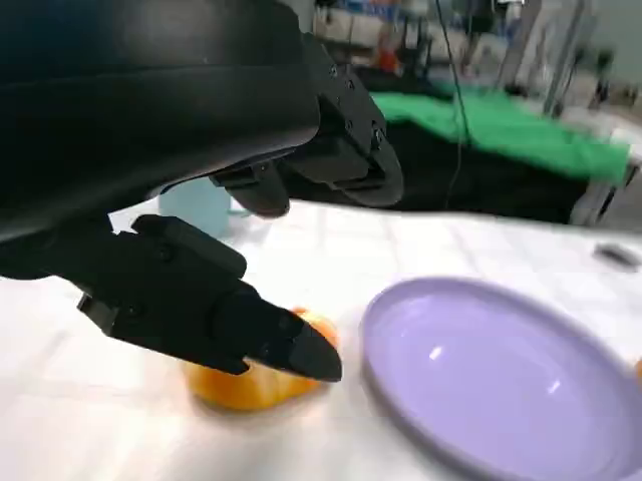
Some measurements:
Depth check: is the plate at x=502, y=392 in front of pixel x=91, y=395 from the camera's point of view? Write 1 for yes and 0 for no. 0
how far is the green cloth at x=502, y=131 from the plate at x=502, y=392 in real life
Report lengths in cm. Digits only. 61.7
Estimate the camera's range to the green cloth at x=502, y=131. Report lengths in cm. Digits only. 76.4
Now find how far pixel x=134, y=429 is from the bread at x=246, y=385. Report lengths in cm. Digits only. 6.6
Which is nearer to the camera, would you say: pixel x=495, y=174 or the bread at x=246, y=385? bread at x=246, y=385
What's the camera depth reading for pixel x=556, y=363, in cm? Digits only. 31.7
